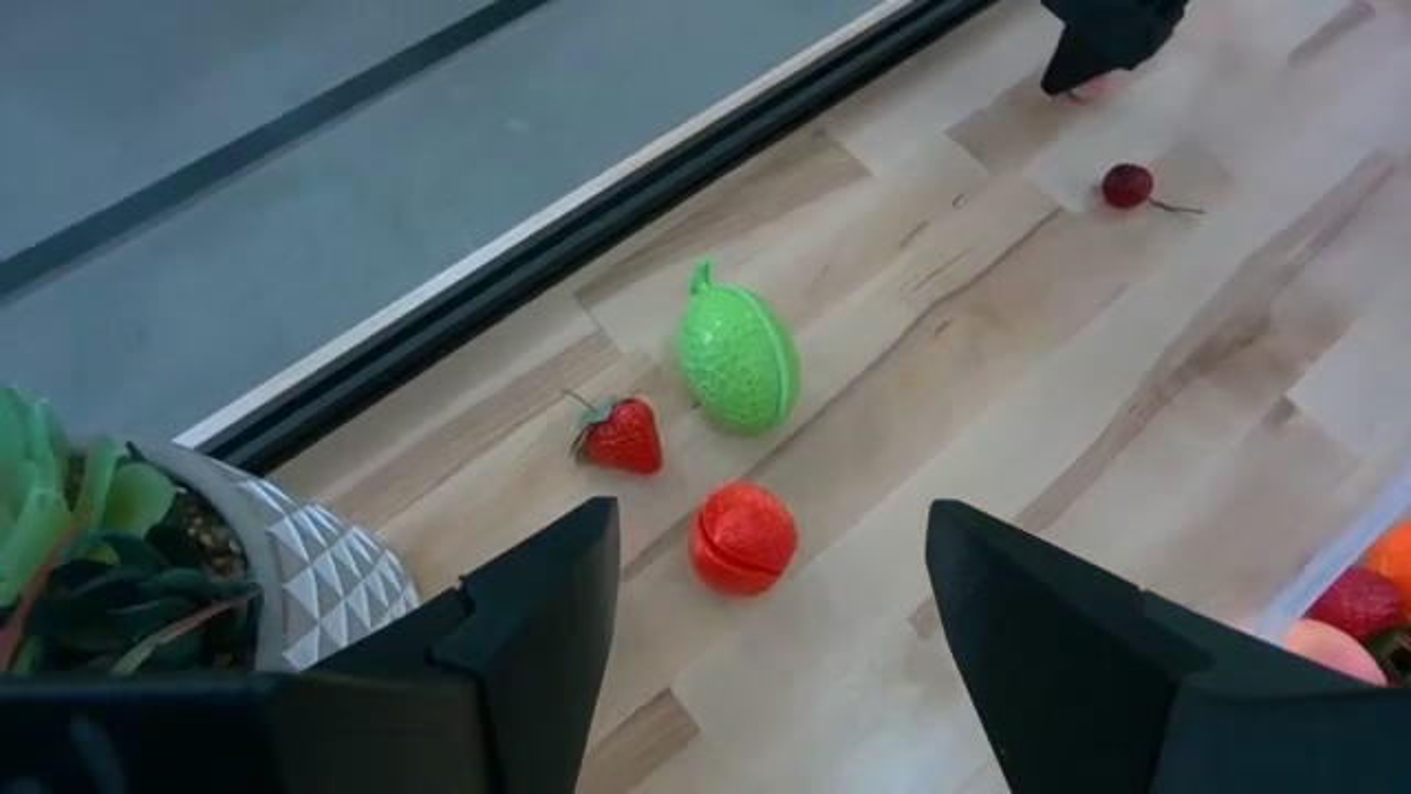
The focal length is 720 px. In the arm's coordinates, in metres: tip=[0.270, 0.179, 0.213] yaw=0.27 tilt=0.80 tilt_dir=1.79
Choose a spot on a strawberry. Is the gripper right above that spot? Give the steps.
Strawberry: at (622, 433)
Where the gripper would land: (714, 669)
Error right in the image ≈ -0.040 m
Error up in the image ≈ 0.092 m
Image right, in the arm's axes = (cos(yaw), sin(yaw)) = (cos(0.27), sin(0.27)) = (0.964, 0.267)
Image up, in the arm's axes = (-sin(yaw), cos(yaw)) = (-0.267, 0.964)
Move = error right × image right + error up × image up = -0.040 × (0.964, 0.267) + 0.092 × (-0.267, 0.964) = (-0.063, 0.078) m
Goal = tip + move = (0.270, 0.179) + (-0.063, 0.078) = (0.207, 0.257) m
Distance to move = √((-0.063)² + 0.078²) = 0.100 m
Lined up (within 0.02 m)? 0.100 ≥ 0.02, so no
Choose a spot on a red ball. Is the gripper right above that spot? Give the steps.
Red ball: at (744, 537)
Where the gripper would land: (714, 669)
Error right in the image ≈ 0.009 m
Error up in the image ≈ 0.045 m
Image right, in the arm's axes = (cos(yaw), sin(yaw)) = (cos(0.27), sin(0.27)) = (0.964, 0.267)
Image up, in the arm's axes = (-sin(yaw), cos(yaw)) = (-0.267, 0.964)
Move = error right × image right + error up × image up = 0.009 × (0.964, 0.267) + 0.045 × (-0.267, 0.964) = (-0.003, 0.046) m
Goal = tip + move = (0.270, 0.179) + (-0.003, 0.046) = (0.267, 0.225) m
Distance to move = √((-0.003)² + 0.046²) = 0.046 m
Lined up (within 0.02 m)? 0.046 ≥ 0.02, so no
